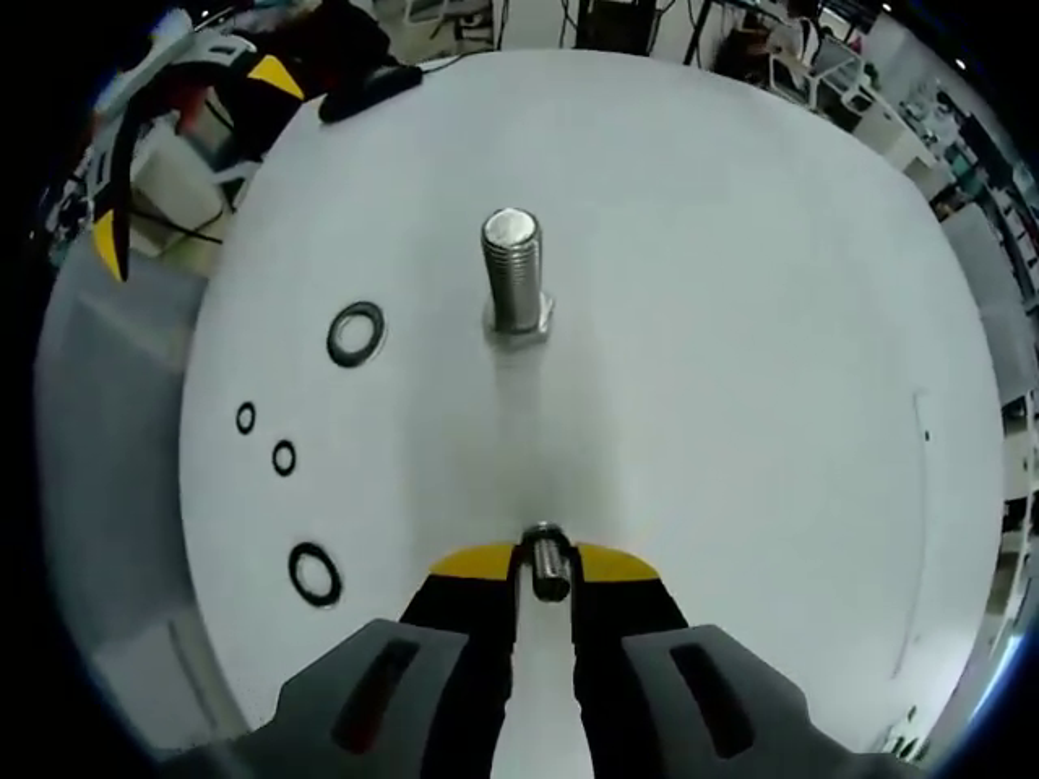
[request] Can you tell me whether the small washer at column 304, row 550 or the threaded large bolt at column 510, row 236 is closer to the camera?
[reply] The threaded large bolt.
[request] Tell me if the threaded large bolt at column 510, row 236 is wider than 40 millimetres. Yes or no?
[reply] No.
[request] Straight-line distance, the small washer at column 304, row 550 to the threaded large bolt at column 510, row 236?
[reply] 167 millimetres.
